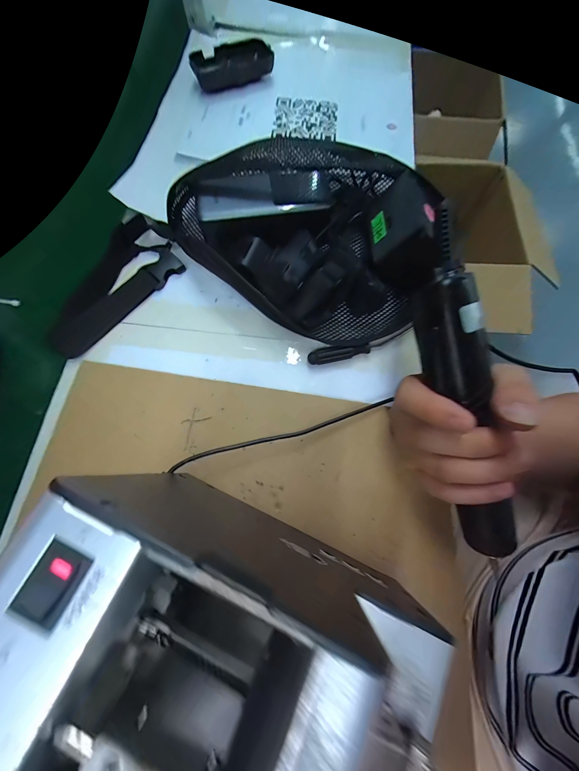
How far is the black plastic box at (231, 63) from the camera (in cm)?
37.3
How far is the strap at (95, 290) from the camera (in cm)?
27.1
